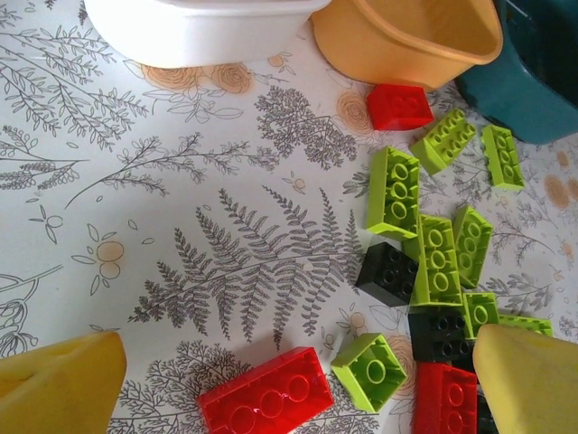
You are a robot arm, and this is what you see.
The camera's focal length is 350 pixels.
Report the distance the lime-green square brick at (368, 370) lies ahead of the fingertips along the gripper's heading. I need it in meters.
0.074 meters

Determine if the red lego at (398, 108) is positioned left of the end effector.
no

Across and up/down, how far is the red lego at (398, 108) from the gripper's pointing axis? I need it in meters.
0.083 meters right, then 0.028 meters up

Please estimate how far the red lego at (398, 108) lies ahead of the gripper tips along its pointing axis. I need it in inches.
8.8 inches

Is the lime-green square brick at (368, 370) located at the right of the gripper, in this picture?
yes

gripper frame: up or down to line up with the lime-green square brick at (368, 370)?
down

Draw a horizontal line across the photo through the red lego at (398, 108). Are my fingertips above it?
no

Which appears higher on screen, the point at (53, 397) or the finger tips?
the finger tips

